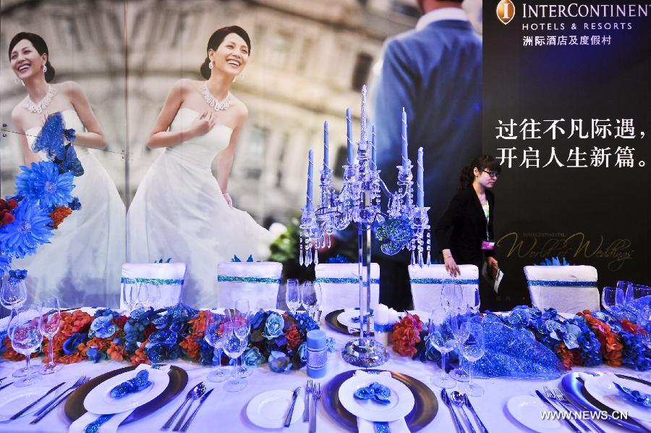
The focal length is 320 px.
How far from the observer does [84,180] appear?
9.70ft

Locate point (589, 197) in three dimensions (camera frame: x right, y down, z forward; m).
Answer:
(2.35, -0.17, 2.86)

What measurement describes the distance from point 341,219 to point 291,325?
418 mm

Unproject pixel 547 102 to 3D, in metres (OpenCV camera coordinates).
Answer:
(1.99, -1.02, 2.88)

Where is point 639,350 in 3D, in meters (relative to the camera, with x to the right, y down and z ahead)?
(1.04, 0.44, 1.06)

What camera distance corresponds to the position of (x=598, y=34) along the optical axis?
286 cm

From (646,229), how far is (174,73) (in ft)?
14.9

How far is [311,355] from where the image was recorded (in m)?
1.01

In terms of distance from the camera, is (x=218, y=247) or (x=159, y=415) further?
(x=218, y=247)

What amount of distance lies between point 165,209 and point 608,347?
3284 mm

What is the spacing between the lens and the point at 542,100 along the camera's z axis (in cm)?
288

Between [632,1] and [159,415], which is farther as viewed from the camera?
[632,1]

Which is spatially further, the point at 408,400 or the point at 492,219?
the point at 492,219

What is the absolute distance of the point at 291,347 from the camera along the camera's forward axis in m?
1.08

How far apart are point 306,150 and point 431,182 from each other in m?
1.21

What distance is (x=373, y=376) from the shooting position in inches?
37.9

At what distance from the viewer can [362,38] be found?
9.84ft

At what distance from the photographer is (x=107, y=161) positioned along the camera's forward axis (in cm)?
304

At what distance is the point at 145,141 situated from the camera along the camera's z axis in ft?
10.2

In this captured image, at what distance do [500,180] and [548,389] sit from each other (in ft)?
7.67

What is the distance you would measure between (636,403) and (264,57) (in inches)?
131
